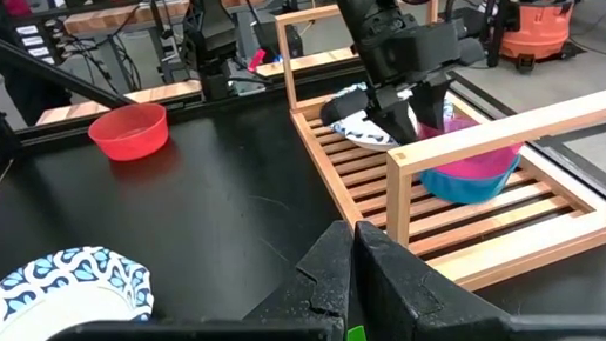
1. The blue bowl at column 473, row 181 vs the spot at pixel column 573, row 92, which is nearer the lens?
blue bowl at column 473, row 181
2. From this vantage point, how far off is the spot at pixel column 40, row 267? Report lengths in centimetres. Number only.
35.1
3. Which sits closer to the camera, the spot at pixel column 483, row 293 or the spot at pixel column 446, row 200, in this frame?
spot at pixel column 483, row 293
4. Using depth, how far is the spot at pixel column 466, row 220 from the blue bowl at column 473, row 181? Report lengths in centimetres. Number only.
4.6
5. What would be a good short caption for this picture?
Robot arm placing dishes in a wooden rack
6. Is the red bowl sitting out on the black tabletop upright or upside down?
It is sitting upright with its open side up.
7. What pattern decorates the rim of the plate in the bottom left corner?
Blue leaves and dark curving lines on white
